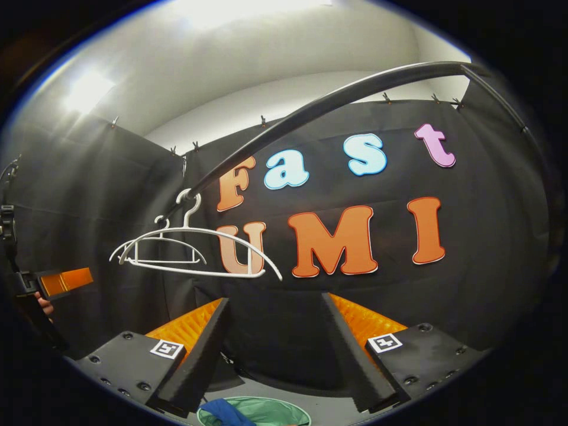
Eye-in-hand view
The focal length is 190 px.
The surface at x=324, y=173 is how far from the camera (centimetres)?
78.1 cm
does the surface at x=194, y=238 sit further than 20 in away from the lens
Yes
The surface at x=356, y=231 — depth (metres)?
0.675 m
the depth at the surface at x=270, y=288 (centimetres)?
79.9 cm
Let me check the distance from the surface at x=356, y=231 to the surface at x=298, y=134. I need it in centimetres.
59.9 cm
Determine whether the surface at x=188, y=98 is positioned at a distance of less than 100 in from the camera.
Yes
